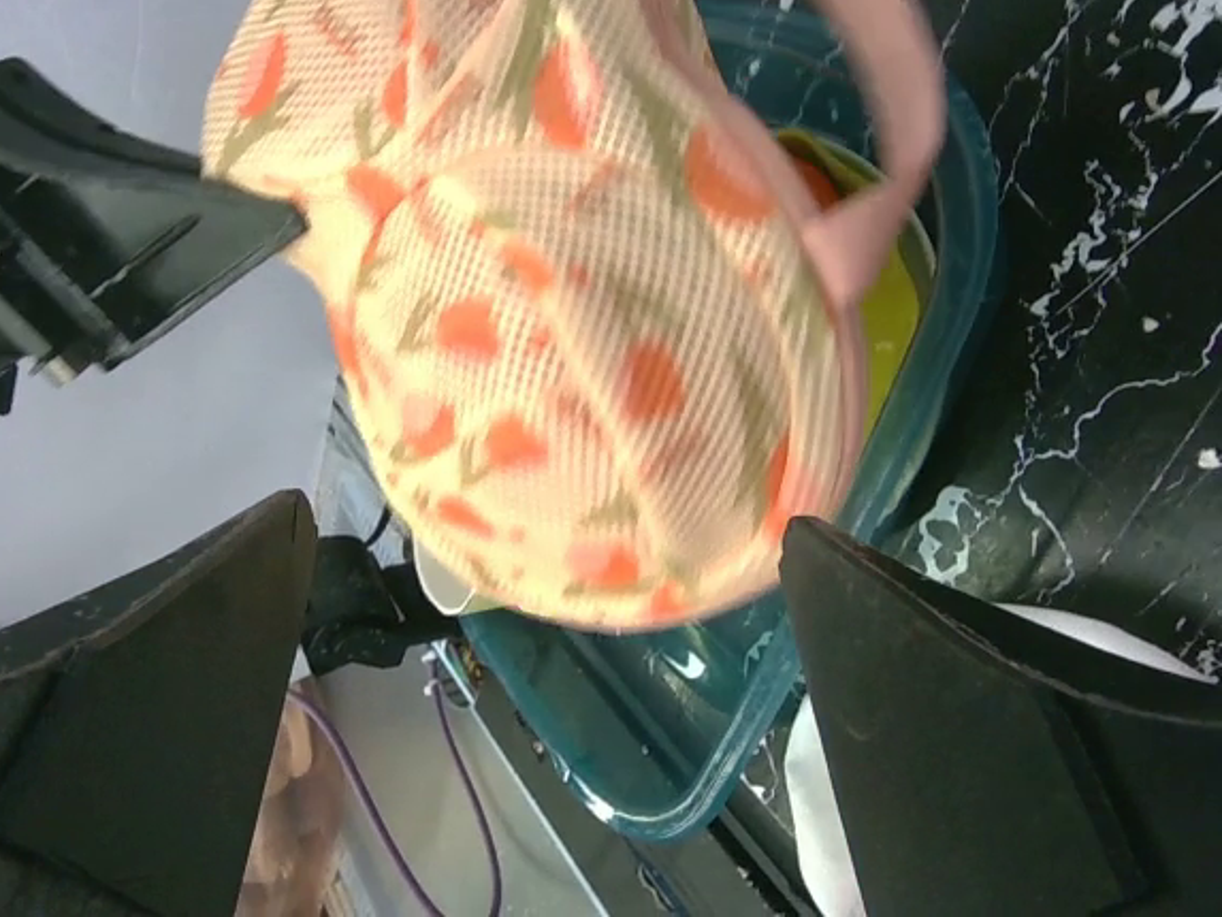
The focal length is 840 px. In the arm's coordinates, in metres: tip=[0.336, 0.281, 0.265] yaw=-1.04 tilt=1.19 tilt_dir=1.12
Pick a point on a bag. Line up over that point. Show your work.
Bag: pixel (589, 286)
Where the gripper would land: (1115, 471)
Gap right in the picture ≈ -0.041 m
Gap up in the picture ≈ 0.052 m
Picture right, in the arm's axes = (cos(yaw), sin(yaw)) = (cos(-1.04), sin(-1.04)) = (0.506, -0.862)
Picture up, in the arm's axes = (-sin(yaw), cos(yaw)) = (0.862, 0.506)
Move = gap right × picture right + gap up × picture up = -0.041 × (0.506, -0.862) + 0.052 × (0.862, 0.506) = (0.024, 0.062) m
New position = tip + move = (0.336, 0.281) + (0.024, 0.062) = (0.360, 0.343) m
Length of the move = √(0.024² + 0.062²) = 0.066 m
Lined up before the move (within 0.02 m)? 0.066 ≥ 0.02, so no
